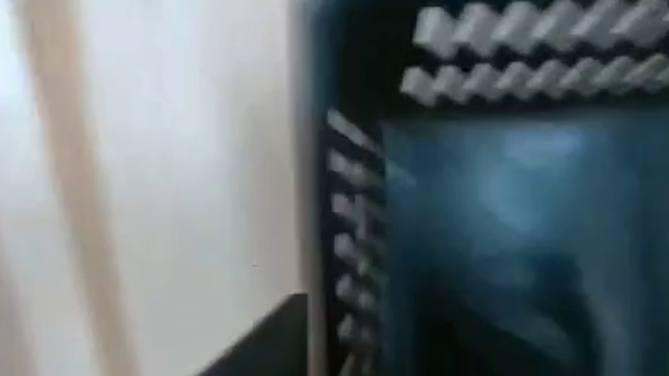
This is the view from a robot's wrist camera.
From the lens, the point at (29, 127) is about 142 millimetres away.
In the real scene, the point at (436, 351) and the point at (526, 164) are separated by 68 millimetres, point to point.
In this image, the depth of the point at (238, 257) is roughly 142 millimetres.
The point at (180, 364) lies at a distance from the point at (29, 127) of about 74 millimetres.
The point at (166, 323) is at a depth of 142 millimetres.
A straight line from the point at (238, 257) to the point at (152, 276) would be 23 millimetres long.
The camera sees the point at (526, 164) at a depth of 140 millimetres.
